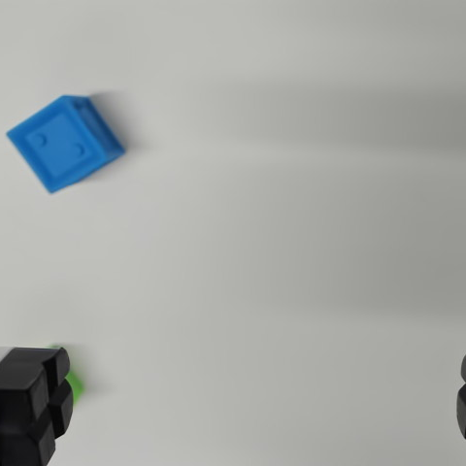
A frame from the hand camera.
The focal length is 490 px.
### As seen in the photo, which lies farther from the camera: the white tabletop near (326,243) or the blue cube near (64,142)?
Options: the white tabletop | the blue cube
the white tabletop

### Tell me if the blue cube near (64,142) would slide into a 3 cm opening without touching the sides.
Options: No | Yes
No

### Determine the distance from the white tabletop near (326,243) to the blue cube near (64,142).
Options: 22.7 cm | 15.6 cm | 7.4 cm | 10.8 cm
22.7 cm

